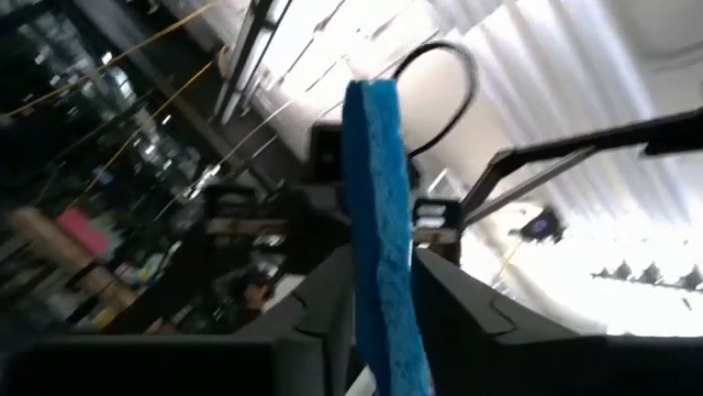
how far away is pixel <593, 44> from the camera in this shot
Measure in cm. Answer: ~135.2 centimetres
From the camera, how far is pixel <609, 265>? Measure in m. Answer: ~2.158 metres
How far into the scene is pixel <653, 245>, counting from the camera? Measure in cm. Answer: ~185.2 centimetres
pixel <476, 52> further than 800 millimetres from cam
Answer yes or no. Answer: yes
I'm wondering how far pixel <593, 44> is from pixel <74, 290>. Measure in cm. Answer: ~235.6 centimetres
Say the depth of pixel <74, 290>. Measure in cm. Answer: ~152.2 centimetres
